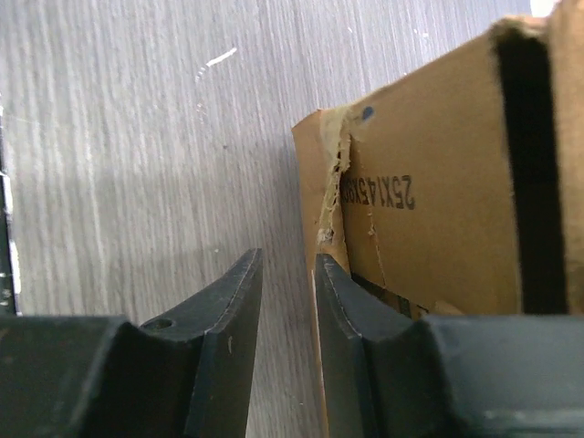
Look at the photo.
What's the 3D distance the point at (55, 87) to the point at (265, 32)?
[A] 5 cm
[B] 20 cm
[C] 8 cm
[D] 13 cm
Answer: [D] 13 cm
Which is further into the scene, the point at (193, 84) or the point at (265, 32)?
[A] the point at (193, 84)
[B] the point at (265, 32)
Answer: [B] the point at (265, 32)
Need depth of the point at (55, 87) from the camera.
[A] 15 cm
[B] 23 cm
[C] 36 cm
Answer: [A] 15 cm
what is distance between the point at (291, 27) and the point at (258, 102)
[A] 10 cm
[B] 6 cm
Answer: [B] 6 cm
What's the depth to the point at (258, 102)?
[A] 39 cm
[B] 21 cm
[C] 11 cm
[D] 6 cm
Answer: [B] 21 cm
